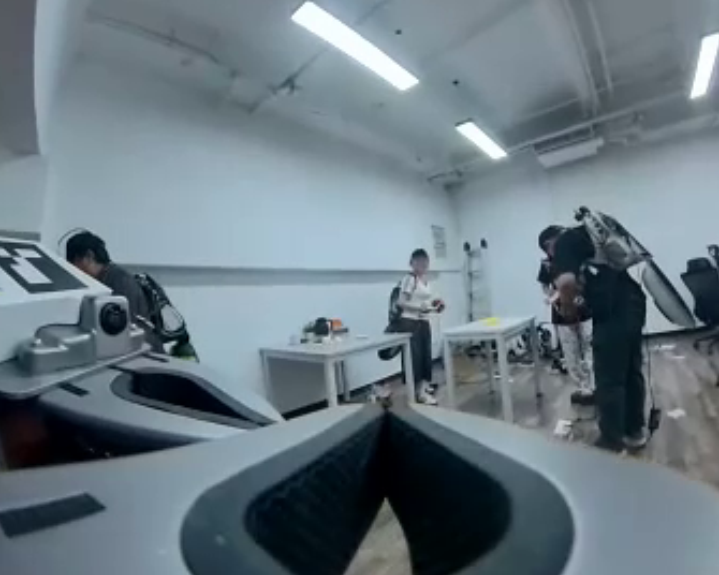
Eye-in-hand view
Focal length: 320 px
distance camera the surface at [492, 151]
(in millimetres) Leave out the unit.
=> 3689
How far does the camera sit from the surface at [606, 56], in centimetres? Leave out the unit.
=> 255.7
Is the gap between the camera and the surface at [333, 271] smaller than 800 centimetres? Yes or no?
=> Yes.
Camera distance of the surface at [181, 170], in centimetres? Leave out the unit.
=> 249.8
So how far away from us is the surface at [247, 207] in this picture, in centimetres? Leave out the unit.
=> 296.0
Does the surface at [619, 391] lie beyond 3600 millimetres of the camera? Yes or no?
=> No.
